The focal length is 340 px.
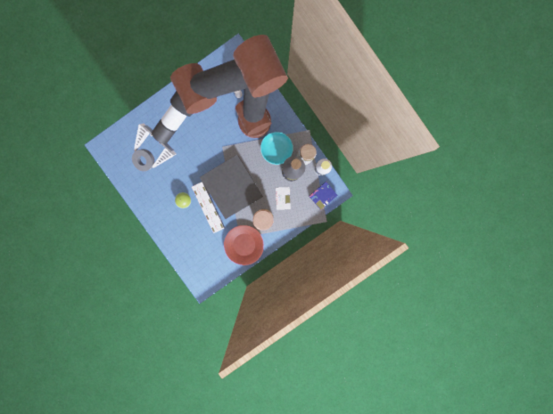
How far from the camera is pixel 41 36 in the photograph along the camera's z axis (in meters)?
2.189

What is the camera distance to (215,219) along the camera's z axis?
4.218ft

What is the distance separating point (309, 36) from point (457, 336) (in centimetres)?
207.2

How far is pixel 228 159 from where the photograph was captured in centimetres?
128.3

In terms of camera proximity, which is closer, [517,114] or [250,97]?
[250,97]

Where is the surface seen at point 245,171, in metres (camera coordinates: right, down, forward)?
(-0.117, -0.136, 1.284)

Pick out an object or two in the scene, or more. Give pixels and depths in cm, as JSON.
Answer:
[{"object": "box", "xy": [323, 195], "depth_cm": 129.1}, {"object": "bottle", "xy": [294, 166], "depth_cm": 101.5}, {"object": "card", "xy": [283, 198], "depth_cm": 131.8}]

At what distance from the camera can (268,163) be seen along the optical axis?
131.5cm

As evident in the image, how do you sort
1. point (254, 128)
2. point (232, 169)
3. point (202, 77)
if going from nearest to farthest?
point (202, 77), point (254, 128), point (232, 169)

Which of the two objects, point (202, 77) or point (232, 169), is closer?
point (202, 77)

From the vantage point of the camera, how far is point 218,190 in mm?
1286

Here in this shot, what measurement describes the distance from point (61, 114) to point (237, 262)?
175.0 cm

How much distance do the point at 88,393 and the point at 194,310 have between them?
2.989 ft

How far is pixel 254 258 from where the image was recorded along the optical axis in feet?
4.289

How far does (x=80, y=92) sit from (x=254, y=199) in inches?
65.65

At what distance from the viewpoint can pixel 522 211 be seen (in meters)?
2.236

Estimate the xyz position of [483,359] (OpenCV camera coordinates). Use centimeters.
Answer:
(137.9, 101.5, 226.2)

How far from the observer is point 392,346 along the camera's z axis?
2257 millimetres
